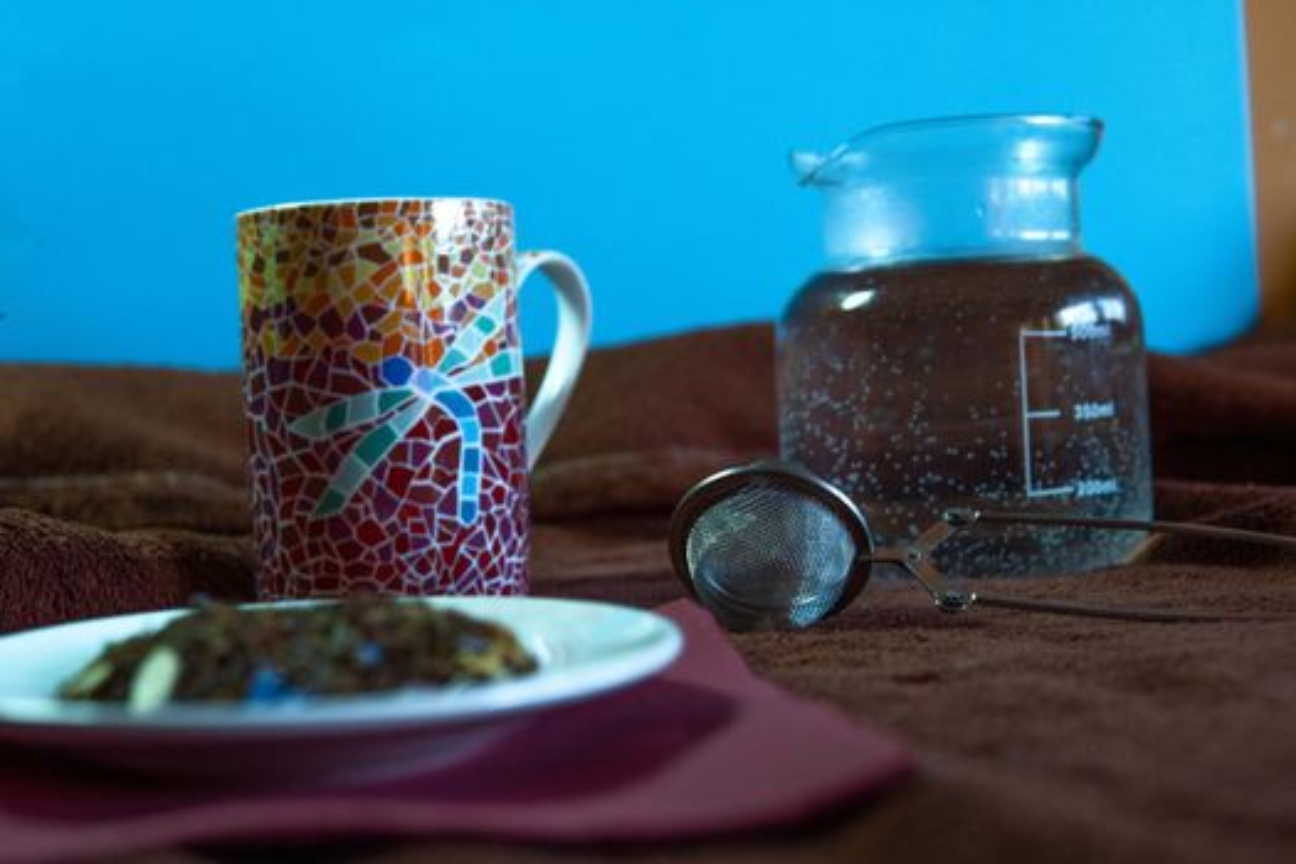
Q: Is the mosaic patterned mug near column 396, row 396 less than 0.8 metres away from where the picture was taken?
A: Yes.
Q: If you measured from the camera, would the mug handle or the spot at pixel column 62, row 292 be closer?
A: The mug handle.
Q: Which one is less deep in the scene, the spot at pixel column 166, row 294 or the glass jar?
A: The glass jar.
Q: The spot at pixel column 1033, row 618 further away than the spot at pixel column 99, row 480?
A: No.
